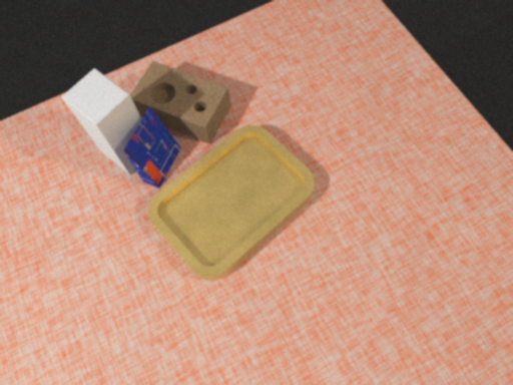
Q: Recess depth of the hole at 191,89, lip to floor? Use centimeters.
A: 0.8 centimetres
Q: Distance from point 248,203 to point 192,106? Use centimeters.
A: 10.7 centimetres
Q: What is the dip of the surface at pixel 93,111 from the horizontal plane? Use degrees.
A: 0°
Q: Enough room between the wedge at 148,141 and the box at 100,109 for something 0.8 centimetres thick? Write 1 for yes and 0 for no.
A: 0
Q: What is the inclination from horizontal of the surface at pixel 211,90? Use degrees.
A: 0°
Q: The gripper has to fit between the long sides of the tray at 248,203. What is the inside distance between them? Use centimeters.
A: 8.0 centimetres
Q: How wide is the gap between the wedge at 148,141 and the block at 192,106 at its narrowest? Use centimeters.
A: 1.5 centimetres
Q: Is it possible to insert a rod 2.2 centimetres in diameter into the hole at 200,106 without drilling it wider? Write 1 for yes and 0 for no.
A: 0
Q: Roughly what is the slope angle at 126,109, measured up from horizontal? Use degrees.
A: 90°
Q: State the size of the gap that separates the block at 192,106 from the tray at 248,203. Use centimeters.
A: 1.4 centimetres
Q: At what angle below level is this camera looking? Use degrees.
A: 67°
